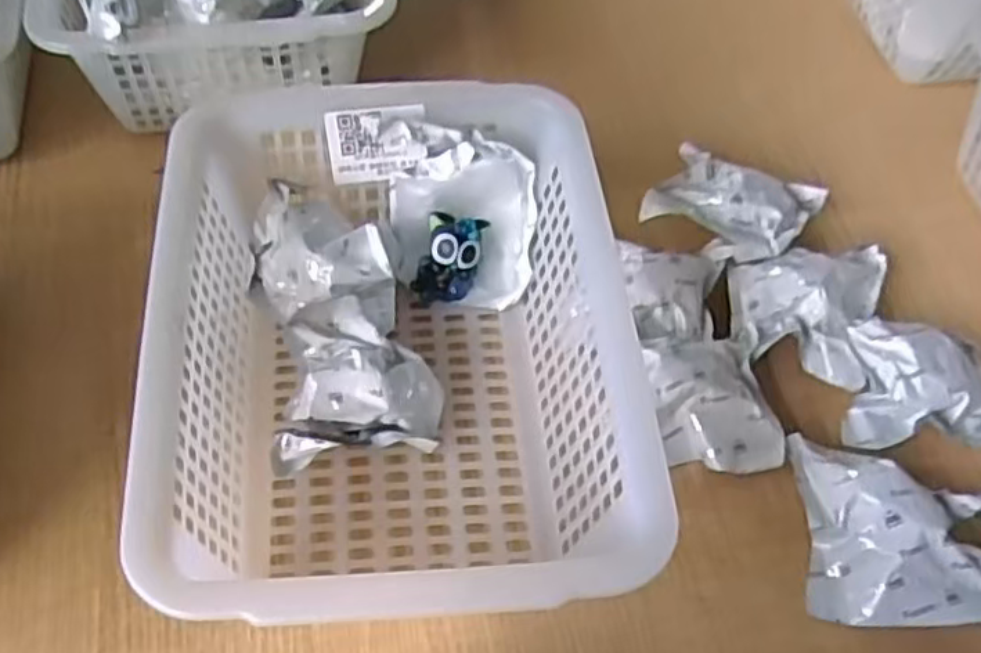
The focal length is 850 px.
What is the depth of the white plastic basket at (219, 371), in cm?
38.2
